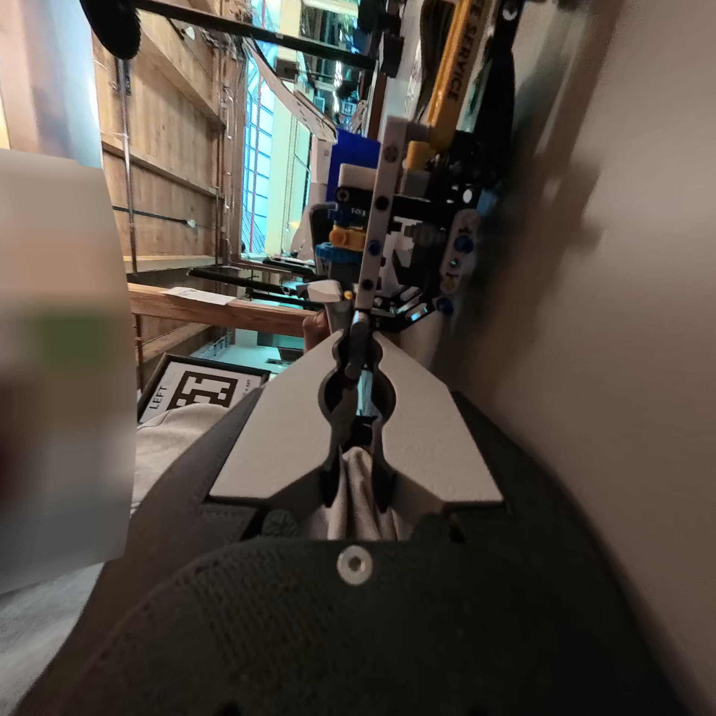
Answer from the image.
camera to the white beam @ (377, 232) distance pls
11.5 centimetres
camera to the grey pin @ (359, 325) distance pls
12.6 centimetres
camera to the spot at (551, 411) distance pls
7.8 centimetres
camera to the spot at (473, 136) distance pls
10.7 centimetres
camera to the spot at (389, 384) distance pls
9.8 centimetres
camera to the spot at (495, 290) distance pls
11.3 centimetres
